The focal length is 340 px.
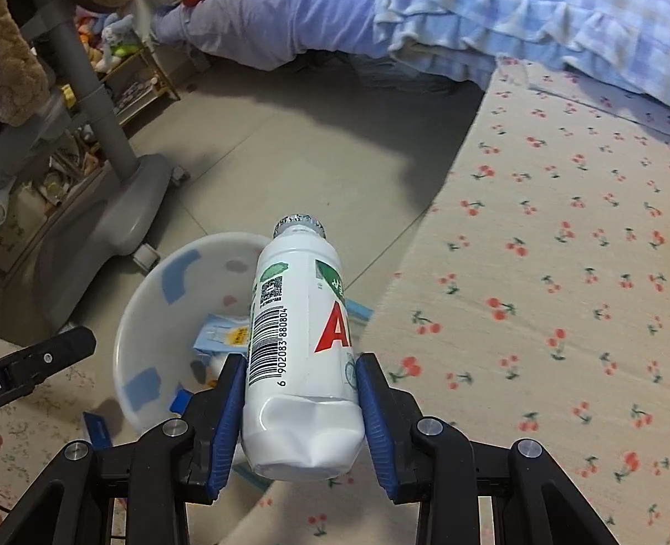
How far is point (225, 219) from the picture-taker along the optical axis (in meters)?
0.756

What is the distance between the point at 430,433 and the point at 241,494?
0.498 meters

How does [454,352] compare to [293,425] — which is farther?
[454,352]

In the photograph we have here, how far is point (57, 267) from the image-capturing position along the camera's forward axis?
727 mm

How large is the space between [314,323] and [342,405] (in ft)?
0.095

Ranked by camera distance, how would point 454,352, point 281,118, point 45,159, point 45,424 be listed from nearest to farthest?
point 454,352 < point 45,424 < point 45,159 < point 281,118

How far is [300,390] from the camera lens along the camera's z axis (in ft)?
0.311

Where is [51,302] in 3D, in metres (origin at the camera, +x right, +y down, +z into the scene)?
(-0.734, 0.078, 0.664)

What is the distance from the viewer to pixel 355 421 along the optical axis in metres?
0.094

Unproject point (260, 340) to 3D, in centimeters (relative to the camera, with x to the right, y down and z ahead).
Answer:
(-2.4, 2.2, 10.9)

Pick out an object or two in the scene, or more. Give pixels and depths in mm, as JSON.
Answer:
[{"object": "white bottle", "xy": [300, 330], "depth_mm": 109}, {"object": "trash bin", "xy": [146, 297], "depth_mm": 270}]

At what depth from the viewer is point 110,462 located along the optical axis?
0.199 ft

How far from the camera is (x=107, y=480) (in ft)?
0.181

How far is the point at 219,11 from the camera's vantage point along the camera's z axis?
2.602 ft

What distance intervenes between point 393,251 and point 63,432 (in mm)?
689

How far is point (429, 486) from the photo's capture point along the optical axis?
63 millimetres

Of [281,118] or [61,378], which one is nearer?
[61,378]

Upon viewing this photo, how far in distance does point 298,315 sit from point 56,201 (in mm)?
1604
